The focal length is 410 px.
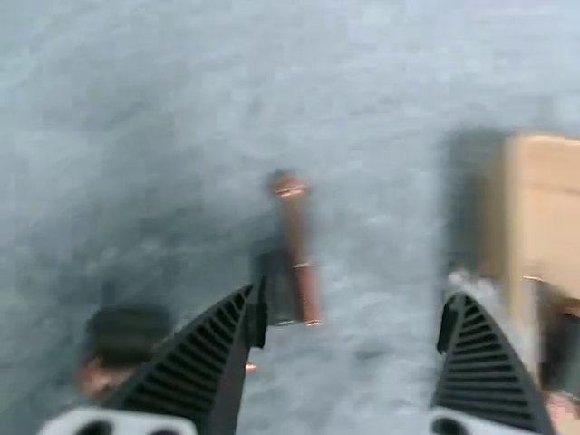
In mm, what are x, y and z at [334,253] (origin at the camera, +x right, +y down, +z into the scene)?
(17, 18, 205)

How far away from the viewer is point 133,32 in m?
0.244

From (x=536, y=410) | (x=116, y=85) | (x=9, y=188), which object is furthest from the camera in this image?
(x=116, y=85)

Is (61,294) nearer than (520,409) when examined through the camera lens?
No

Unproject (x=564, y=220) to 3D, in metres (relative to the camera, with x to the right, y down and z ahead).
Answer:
(0.137, 0.001, 0.213)

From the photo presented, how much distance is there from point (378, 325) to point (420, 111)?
12.2cm

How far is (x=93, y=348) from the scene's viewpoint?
0.580ft

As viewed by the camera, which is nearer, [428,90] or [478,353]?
[478,353]

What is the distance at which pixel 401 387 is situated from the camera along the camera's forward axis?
0.186 meters

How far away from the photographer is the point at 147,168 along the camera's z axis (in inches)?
8.51

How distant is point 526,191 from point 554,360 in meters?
0.086

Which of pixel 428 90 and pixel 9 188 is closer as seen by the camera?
pixel 9 188

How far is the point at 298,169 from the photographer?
219 mm

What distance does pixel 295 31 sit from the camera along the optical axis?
0.248 meters

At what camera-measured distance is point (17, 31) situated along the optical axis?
24.2 cm

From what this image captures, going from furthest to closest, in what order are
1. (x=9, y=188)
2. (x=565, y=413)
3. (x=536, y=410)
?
(x=9, y=188) > (x=565, y=413) > (x=536, y=410)

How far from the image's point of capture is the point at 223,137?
0.733 ft

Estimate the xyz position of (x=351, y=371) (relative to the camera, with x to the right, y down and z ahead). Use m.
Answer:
(0.023, 0.070, 0.187)

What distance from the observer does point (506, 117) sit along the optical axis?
0.766 feet

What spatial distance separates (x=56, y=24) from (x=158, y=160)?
11.3 cm

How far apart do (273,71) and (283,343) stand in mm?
152

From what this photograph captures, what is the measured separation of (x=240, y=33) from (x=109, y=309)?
0.171 metres

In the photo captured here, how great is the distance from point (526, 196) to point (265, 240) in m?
0.140
